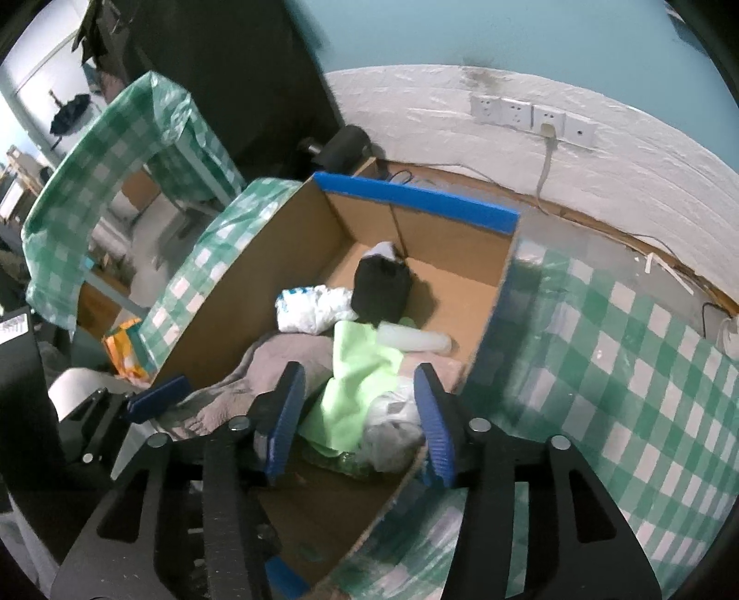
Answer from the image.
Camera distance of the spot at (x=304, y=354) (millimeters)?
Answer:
Somewhere near 242 millimeters.
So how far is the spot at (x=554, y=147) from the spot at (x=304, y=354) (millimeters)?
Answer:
That's roughly 724 millimeters.
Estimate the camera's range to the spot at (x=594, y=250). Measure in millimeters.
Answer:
Roughly 567 millimeters.
